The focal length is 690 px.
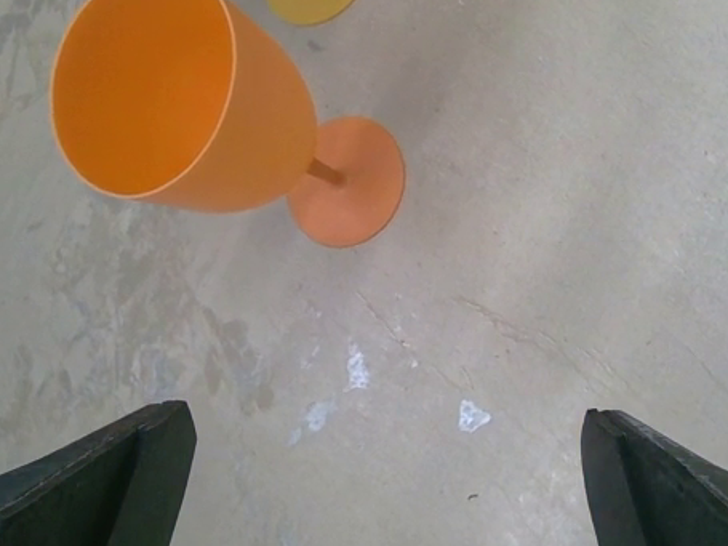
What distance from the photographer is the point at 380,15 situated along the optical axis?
39.9cm

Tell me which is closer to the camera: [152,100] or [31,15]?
[152,100]

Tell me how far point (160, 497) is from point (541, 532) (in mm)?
255

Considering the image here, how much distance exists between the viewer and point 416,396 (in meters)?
0.367

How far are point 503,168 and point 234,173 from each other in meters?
0.159

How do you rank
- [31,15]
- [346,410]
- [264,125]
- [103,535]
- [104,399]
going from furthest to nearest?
[31,15], [104,399], [346,410], [264,125], [103,535]

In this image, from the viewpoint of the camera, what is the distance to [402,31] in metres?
0.392

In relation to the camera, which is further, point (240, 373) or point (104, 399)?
point (104, 399)

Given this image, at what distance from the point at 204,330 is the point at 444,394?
0.158 m

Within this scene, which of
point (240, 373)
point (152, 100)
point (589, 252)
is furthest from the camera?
point (240, 373)

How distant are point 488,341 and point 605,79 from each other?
146 millimetres

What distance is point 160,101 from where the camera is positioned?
0.939ft

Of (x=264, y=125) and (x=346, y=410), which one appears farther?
(x=346, y=410)

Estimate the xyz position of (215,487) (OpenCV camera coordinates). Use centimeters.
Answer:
(-8.8, 12.8, 41.4)

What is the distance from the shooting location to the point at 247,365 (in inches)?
16.26

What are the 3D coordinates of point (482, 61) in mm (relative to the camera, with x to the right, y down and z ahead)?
(64, -113, 369)

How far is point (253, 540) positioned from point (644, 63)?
0.336 meters

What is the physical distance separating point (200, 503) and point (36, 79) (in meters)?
0.320

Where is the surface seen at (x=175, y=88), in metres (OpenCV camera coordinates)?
(-0.076, -0.074, 0.287)

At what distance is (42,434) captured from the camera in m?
0.478

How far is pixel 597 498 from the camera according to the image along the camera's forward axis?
0.126m

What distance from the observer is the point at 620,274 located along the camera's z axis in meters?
0.329

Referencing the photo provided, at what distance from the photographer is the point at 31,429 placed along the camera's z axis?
1.579 ft
